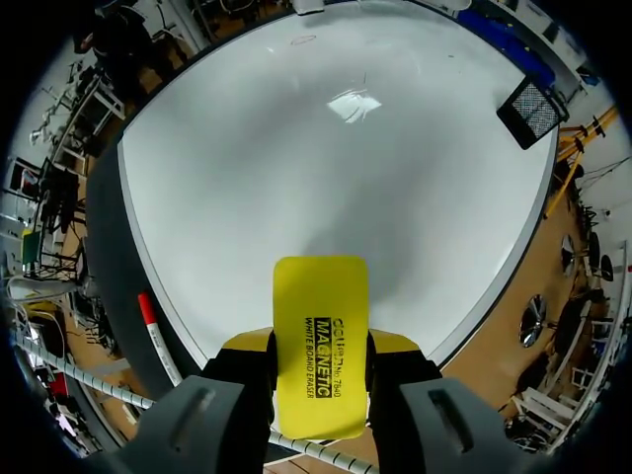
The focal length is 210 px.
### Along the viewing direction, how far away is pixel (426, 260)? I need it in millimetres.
160 mm

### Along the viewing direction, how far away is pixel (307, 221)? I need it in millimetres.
172 mm

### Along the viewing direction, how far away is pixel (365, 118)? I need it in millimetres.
183 mm

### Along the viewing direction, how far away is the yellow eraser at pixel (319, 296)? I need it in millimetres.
96 mm

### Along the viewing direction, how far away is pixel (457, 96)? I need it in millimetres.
182 mm

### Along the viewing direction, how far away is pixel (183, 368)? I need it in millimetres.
164 mm

